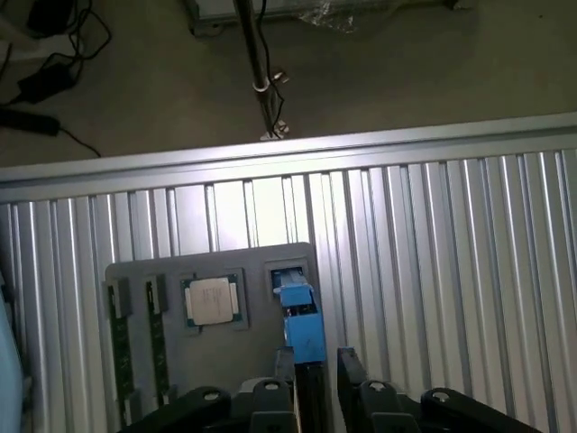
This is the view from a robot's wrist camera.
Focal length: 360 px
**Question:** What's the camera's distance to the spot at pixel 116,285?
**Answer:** About 0.321 m.

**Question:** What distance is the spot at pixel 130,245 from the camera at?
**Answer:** About 0.352 m.

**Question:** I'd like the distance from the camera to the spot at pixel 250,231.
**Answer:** About 0.355 m.

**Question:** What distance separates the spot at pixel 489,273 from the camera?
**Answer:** About 0.353 m.

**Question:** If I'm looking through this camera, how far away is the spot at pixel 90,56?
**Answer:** About 1.209 m.

